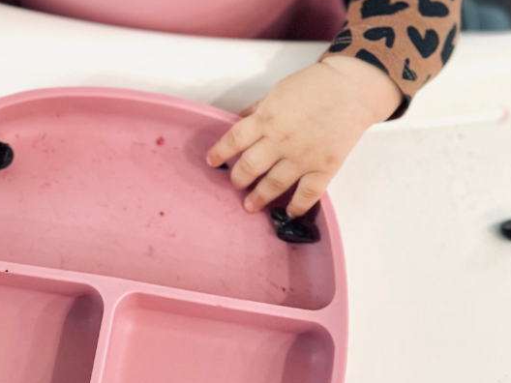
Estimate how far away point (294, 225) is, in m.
0.501
